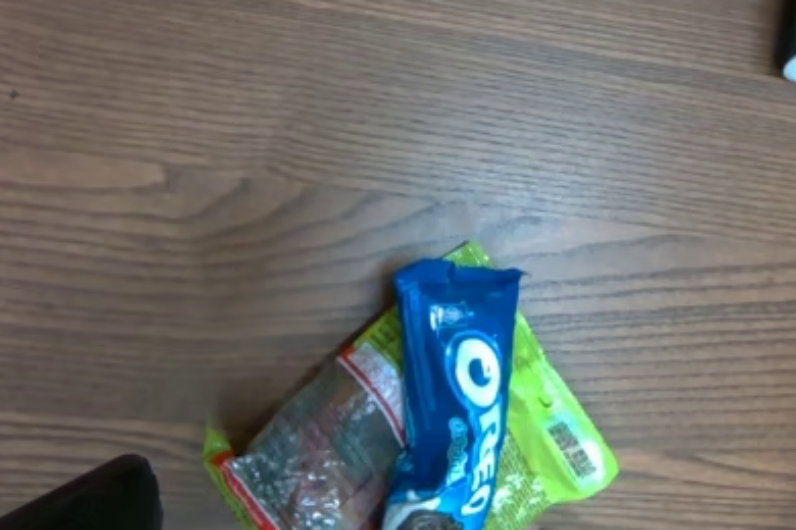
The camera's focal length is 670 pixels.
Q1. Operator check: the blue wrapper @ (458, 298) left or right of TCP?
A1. Left

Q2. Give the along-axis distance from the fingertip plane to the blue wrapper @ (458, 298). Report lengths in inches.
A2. Approx. 7.1 in

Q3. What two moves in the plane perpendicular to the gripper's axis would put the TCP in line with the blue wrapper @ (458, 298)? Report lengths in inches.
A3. Left 0.7 in and down 2.7 in

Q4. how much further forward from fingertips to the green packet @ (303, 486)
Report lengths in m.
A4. Approx. 0.144 m

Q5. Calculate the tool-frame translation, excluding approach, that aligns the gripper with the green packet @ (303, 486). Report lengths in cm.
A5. Left 8.5 cm and down 14.3 cm

